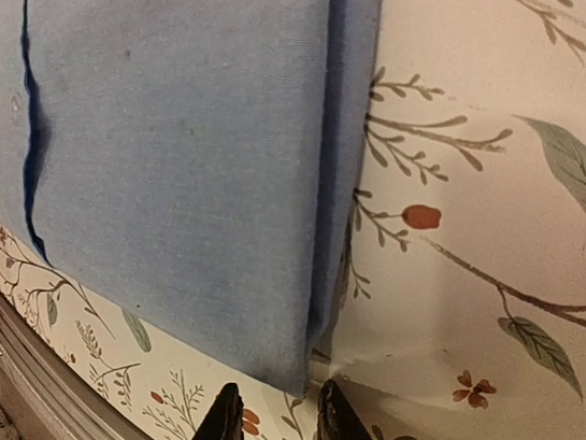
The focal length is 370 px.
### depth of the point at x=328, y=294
about 87 millimetres

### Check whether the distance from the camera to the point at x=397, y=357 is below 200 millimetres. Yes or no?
yes

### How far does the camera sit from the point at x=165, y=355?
about 131 millimetres

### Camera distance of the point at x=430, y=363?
about 80 millimetres

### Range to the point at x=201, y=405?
about 127 millimetres

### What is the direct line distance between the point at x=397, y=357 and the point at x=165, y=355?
about 91 millimetres

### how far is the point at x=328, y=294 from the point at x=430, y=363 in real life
about 31 millimetres

